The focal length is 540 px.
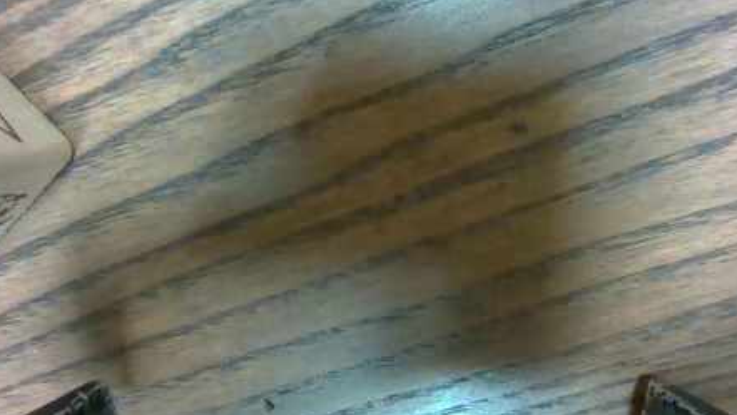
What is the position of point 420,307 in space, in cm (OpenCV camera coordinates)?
(0.9, 1.8, 9.8)

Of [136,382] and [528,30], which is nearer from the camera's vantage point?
[528,30]

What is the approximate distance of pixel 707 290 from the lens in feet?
0.304

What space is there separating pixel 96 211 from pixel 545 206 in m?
0.080

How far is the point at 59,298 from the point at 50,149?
30mm

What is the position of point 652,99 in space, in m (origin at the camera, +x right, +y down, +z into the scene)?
(0.046, -0.017, 0.087)

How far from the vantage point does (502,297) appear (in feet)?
0.315

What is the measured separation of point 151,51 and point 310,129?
0.098 feet

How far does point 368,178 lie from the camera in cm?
9.4

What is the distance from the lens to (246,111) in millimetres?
93

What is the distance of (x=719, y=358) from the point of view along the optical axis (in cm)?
9.5

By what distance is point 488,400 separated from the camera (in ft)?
0.330

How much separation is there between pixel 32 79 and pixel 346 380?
78 millimetres

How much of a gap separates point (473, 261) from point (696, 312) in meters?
0.040

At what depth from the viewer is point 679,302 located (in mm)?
93

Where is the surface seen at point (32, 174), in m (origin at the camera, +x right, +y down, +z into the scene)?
(-0.055, -0.005, 0.089)

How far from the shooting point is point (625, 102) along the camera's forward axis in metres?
0.087

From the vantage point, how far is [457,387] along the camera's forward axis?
3.96 inches

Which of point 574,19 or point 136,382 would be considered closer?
point 574,19

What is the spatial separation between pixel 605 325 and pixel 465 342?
25 millimetres
